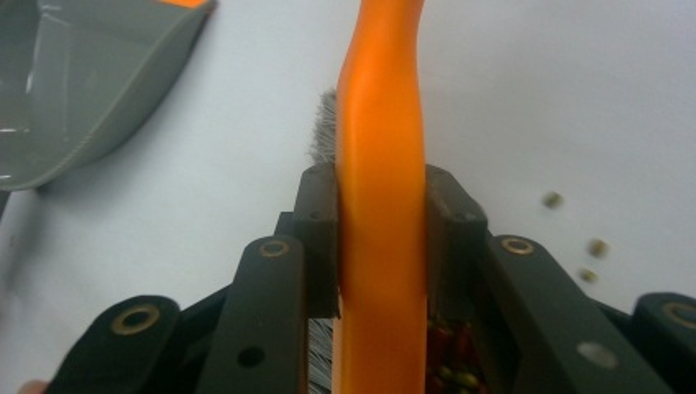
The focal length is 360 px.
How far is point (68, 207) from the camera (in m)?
0.23
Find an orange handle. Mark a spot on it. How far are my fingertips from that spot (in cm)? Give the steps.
Where the fingertips would meet: pixel (375, 217), depth ≈ 11.2 cm
Orange handle: pixel (381, 164), depth ≈ 7.6 cm
Ahead = object depth − fingertip depth = 7.6 − 11.2 = -3.6 cm
Right of the fingertips ≈ -0.2 cm
Down from the fingertips ≈ -1.3 cm
Total distance = √(ahead² + right² + down²) = √((-3.6)² + (-0.2)² + (-1.3)²) = 3.8 cm
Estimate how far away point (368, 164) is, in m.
0.08
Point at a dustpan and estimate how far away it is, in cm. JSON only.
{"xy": [81, 74], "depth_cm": 23.5}
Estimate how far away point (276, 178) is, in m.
0.17
